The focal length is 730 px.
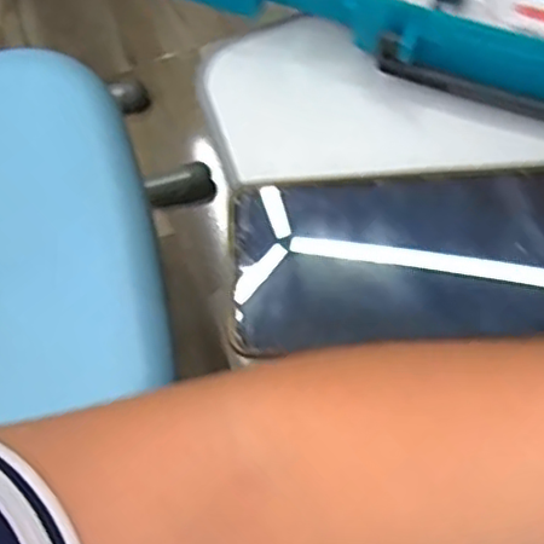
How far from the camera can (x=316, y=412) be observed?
23.6 centimetres

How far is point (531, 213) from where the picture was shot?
29.8 centimetres

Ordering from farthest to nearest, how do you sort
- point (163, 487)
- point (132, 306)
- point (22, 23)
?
point (22, 23) > point (132, 306) > point (163, 487)

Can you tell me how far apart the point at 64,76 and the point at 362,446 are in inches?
20.25

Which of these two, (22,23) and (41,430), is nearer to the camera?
(41,430)

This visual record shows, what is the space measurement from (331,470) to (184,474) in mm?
46

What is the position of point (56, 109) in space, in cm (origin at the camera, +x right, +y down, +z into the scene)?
(-18.6, -14.0, 65.2)

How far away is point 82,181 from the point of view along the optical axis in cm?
64.4

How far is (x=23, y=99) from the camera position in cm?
65.7

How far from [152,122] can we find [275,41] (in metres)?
0.714

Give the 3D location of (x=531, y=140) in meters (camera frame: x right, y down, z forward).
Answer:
(0.109, -0.055, 0.307)

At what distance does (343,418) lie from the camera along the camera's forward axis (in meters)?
0.234

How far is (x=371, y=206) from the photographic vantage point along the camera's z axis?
0.307 metres

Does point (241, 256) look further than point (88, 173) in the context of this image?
No

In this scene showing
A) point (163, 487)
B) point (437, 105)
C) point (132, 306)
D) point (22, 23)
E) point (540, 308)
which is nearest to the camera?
point (163, 487)

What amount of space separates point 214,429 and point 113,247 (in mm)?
423

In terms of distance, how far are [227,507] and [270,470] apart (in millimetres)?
17

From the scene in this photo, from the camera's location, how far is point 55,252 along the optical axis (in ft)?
2.093

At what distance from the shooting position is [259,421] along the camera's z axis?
0.235 m

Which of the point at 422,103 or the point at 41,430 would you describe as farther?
the point at 422,103

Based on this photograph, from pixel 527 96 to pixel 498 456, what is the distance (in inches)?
6.13

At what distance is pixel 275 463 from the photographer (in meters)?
0.228

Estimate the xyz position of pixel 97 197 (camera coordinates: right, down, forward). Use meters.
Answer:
(-0.149, -0.063, 0.639)
